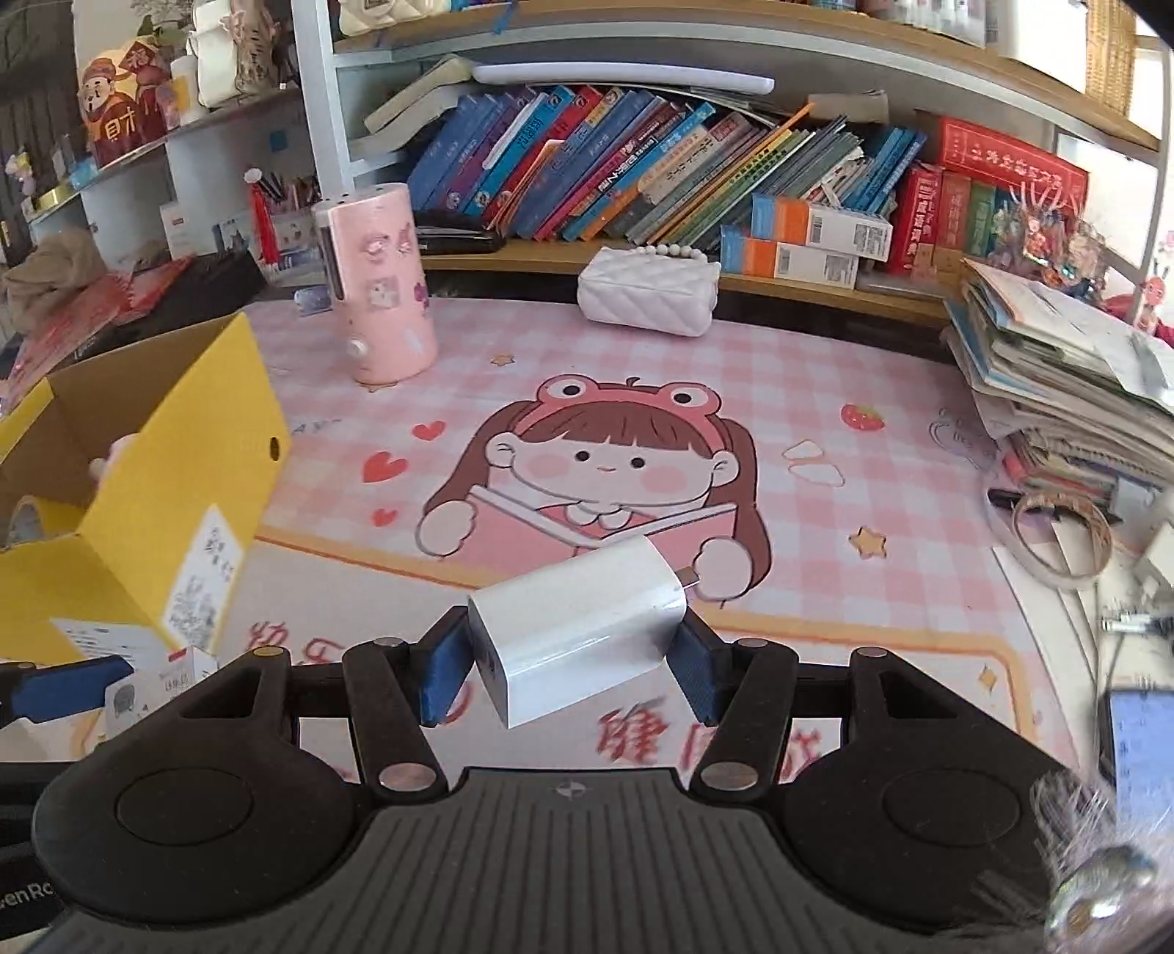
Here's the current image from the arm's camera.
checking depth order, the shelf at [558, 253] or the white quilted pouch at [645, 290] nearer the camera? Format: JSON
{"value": "white quilted pouch"}

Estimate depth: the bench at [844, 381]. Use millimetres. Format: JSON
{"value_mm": 425}

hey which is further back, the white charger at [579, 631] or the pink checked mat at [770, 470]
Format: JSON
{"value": "pink checked mat"}

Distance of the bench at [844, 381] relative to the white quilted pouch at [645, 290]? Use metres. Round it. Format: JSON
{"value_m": 0.19}

